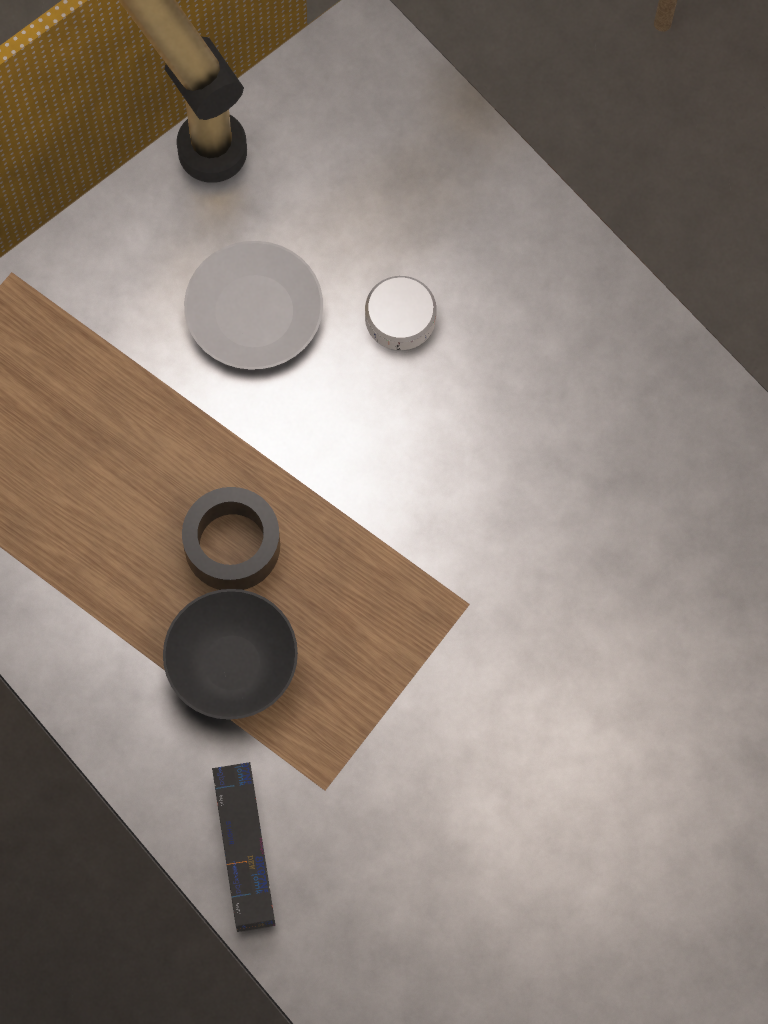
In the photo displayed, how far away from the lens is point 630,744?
2.90 meters

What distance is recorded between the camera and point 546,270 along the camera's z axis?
3.08 metres

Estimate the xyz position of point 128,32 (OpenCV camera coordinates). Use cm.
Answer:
(-31.9, -59.8, 318.9)

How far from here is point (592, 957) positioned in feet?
9.28

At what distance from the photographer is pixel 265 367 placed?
301.4 centimetres

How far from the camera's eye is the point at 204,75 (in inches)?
113.33

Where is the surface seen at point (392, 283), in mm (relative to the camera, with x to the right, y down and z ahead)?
(10, -272, 3037)

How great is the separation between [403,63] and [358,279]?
0.969ft

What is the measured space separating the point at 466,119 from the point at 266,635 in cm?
70.2

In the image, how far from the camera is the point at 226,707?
9.489 feet

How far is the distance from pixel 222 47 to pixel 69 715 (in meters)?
1.00

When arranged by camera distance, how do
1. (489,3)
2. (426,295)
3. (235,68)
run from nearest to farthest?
(426,295) → (235,68) → (489,3)

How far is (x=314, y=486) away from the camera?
2.99 meters

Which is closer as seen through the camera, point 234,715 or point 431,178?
point 234,715

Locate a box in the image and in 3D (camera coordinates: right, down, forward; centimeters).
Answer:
[243, 847], at (-15.5, 37.0, 282.0)

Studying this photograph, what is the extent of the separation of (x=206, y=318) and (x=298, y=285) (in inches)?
4.62

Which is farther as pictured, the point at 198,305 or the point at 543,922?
the point at 198,305

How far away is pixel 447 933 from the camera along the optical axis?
9.301 ft

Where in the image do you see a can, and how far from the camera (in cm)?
(400,313), 302.5 cm
